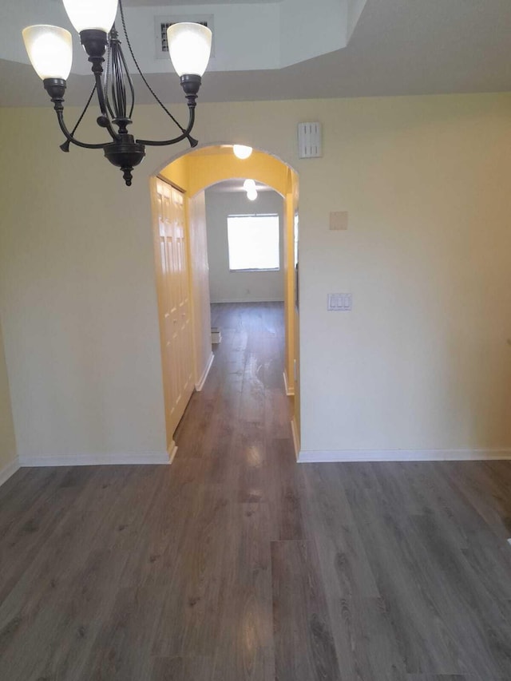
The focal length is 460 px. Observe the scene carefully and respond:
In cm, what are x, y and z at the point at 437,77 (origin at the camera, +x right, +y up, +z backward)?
(96, 139, -244)

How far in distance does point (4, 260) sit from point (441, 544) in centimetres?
308

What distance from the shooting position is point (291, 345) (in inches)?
179

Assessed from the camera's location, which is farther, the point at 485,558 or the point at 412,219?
the point at 412,219

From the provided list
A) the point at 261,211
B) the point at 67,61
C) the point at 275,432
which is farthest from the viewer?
the point at 261,211

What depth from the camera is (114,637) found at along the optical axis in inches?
72.3

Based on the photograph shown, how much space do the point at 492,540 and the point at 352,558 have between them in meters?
0.74

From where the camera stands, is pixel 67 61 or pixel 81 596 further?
pixel 81 596

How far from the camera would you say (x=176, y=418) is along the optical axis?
152 inches

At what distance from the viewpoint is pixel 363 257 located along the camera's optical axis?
2.96 m

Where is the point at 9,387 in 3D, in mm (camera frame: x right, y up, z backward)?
(-1693, -325, -3180)

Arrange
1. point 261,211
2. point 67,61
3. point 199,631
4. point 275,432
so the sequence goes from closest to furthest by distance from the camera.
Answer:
point 67,61 → point 199,631 → point 275,432 → point 261,211

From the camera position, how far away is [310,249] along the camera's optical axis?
296 cm

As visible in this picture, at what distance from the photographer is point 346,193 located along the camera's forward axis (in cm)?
290

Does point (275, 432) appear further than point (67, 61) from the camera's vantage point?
Yes

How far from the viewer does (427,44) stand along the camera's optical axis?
6.63 feet

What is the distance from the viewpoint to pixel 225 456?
3383mm

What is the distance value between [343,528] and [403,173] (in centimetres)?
213

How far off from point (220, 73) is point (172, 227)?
1.53 m

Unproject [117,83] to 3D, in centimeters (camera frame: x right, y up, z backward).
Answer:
(-41, 77, -138)

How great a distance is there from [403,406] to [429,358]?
37 centimetres

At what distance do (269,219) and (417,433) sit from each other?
8.33 metres

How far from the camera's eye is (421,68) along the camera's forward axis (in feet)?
7.55
